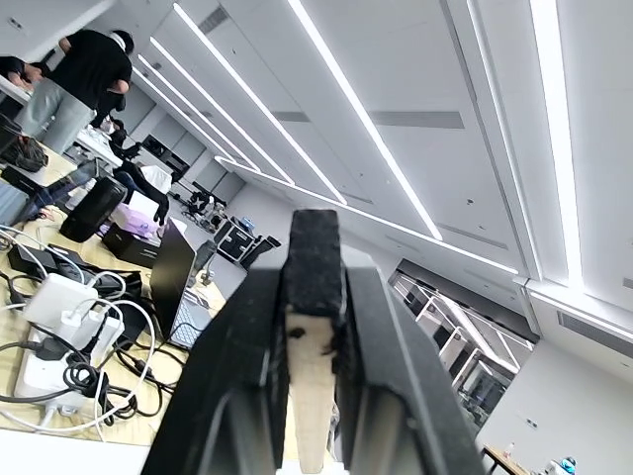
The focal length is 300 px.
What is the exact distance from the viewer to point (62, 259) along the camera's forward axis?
72.8 cm

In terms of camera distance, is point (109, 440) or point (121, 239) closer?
point (109, 440)

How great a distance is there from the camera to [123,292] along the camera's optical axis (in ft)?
2.402

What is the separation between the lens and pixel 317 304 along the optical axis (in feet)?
0.202

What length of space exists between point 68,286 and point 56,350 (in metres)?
0.102

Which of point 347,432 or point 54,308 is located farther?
point 54,308

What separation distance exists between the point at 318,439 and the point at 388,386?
0.065m

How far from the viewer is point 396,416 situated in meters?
0.050

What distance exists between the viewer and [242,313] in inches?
2.56

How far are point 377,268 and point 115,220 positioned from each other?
1.204m

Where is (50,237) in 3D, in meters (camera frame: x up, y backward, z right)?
(0.019, -0.833, -0.733)

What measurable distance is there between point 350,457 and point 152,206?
1.222 meters

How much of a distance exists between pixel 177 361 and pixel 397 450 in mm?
785

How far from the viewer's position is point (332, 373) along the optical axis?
7.4cm

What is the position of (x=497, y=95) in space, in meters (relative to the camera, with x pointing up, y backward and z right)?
(0.998, -2.020, 1.226)

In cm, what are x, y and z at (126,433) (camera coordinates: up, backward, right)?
(-28.6, -45.2, -28.4)

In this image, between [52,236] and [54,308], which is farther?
[52,236]

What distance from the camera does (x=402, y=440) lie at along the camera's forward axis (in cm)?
4.9

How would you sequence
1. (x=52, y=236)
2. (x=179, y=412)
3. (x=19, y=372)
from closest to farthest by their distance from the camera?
1. (x=179, y=412)
2. (x=19, y=372)
3. (x=52, y=236)

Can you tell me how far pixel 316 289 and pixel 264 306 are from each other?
12mm

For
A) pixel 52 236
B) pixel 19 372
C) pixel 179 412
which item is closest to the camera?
pixel 179 412

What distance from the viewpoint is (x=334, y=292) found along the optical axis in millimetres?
64

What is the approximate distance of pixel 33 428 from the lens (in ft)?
1.186
